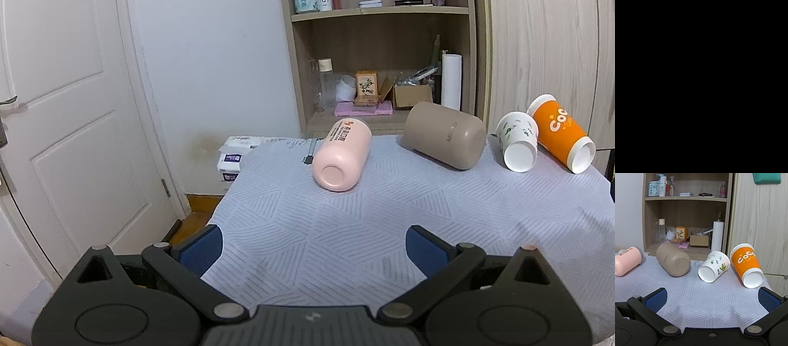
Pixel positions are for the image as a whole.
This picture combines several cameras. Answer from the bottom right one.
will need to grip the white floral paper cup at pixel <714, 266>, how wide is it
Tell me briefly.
Looks like 5.9 centimetres.
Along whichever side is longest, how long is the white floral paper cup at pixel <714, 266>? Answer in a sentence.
I'd say 10.0 centimetres.
